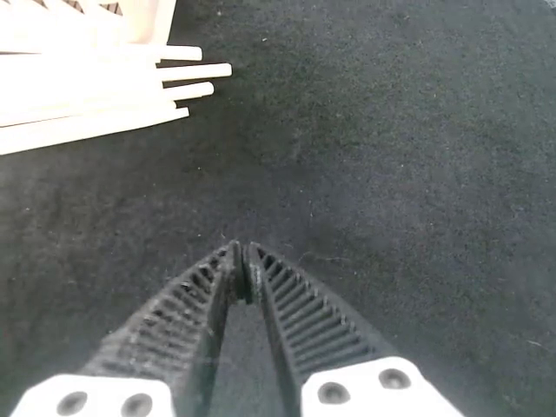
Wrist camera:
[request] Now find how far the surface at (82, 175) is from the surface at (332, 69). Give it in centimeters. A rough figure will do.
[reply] roughly 13 cm
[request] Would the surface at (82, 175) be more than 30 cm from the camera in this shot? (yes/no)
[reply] No.
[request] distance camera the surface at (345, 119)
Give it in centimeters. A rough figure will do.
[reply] Around 19 cm.
